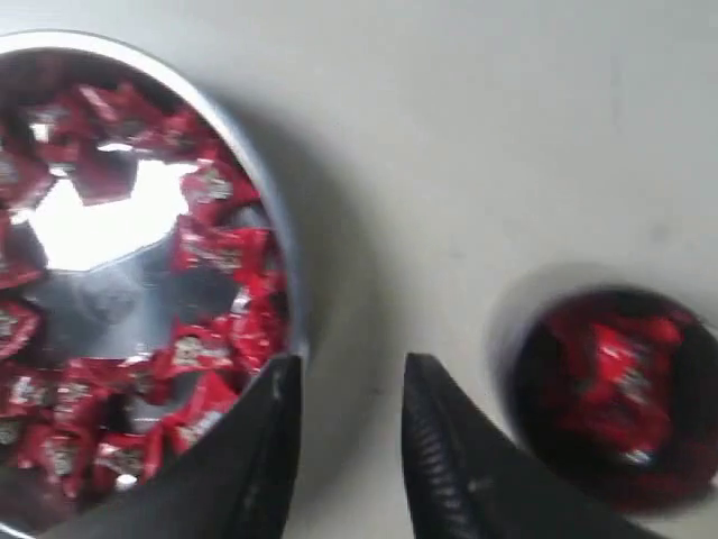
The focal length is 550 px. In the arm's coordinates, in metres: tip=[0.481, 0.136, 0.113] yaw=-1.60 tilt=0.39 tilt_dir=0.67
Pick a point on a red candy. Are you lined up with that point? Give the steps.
Red candy: at (213, 399)
Where the gripper would land: (425, 302)
Gap right in the image ≈ -0.094 m
Gap up in the image ≈ -0.048 m
Image right, in the arm's axes = (cos(yaw), sin(yaw)) = (cos(-1.60), sin(-1.60)) = (-0.029, -1.000)
Image up, in the arm's axes = (-sin(yaw), cos(yaw)) = (1.000, -0.029)
Move = gap right × image right + gap up × image up = -0.094 × (-0.029, -1.000) + (-0.048) × (1.000, -0.029) = (-0.045, 0.095) m
Goal = tip + move = (0.481, 0.136) + (-0.045, 0.095) = (0.436, 0.231) m
Length of the move = √((-0.045)² + 0.095²) = 0.105 m
Lined up (within 0.02 m)? 0.105 ≥ 0.02, so no
